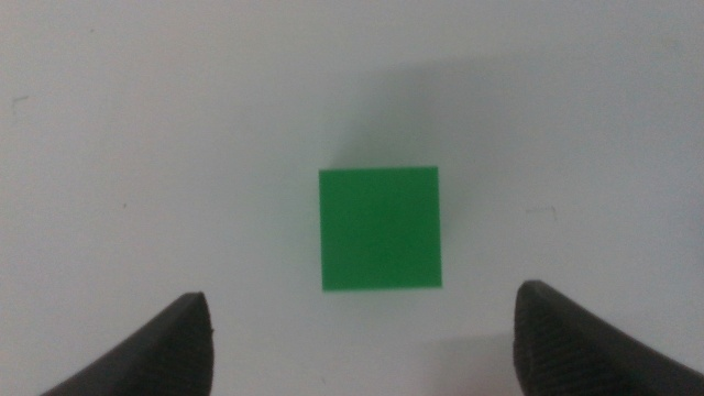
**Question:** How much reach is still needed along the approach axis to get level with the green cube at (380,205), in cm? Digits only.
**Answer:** 8.9

